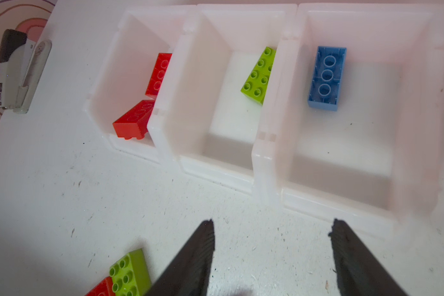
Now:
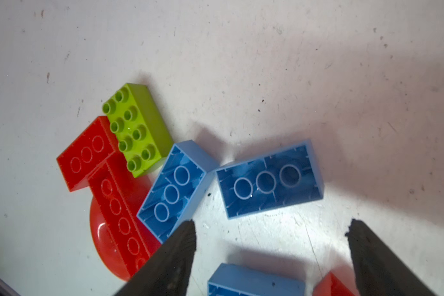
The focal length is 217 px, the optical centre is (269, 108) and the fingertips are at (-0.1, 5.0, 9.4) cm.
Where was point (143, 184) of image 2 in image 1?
out of view
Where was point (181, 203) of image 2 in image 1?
out of view
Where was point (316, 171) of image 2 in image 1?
out of view
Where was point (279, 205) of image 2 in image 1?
out of view
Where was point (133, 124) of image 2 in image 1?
[128, 286]
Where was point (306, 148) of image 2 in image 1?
out of view
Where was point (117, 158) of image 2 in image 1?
out of view
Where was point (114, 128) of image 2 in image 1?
[115, 288]
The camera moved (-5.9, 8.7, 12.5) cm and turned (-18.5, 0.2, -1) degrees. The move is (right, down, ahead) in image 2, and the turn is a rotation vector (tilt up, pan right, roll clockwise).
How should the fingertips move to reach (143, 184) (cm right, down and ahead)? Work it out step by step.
Same point in image 1: out of view, so can't triangulate
Depth by eye ≈ 18.2 cm
Right of the camera ≈ -10.6 cm
Down from the camera ≈ 6.0 cm
From the fingertips = (right, down, depth) - fingertips = (-10.6, 6.0, 18.2) - (-0.1, 5.0, 9.4) = (-10.5, 1.0, 8.8) cm
If I closed now, would that point be between the fingertips? no
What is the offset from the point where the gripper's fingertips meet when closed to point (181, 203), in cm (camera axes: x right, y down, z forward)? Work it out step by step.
Same point in image 1: out of view, so can't triangulate
Depth by eye ≈ 16.3 cm
Right of the camera ≈ -6.6 cm
Down from the camera ≈ 6.6 cm
From the fingertips = (right, down, depth) - fingertips = (-6.6, 6.6, 16.3) - (-0.1, 5.0, 9.4) = (-6.5, 1.6, 6.9) cm
If I closed now, would that point be between the fingertips? no
